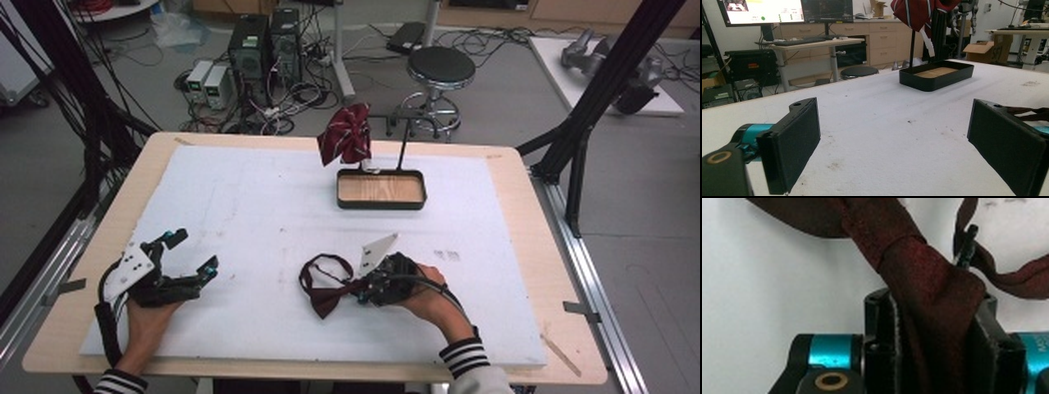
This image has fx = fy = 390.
Query: Distance of the fabric at pixel (927, 359) relative to the small black clasp at pixel (966, 246), in mm?
Result: Straight line: 46mm.
Query: Quick one: depth of the small black clasp at pixel (966, 246), in mm?
Result: The small black clasp at pixel (966, 246) sits about 122mm away.
Query: Depth reading at the surface at (989, 297), in mm?
Result: I'd estimate 100mm.
Query: Find which of the surface at (709, 255) and the fabric at pixel (927, 359) lies farther from the camera.
Result: That's the surface at (709, 255).
Query: What depth would a depth sensor at the camera report for the surface at (1007, 362), in mm?
Result: Roughly 77mm.
Query: Looking from the camera, how much further away is the surface at (941, 205) than the surface at (950, 318), in mm?
Result: 50mm more distance.
Query: What depth would a depth sensor at the camera report for the surface at (963, 285), in mm?
Result: 95mm or so.
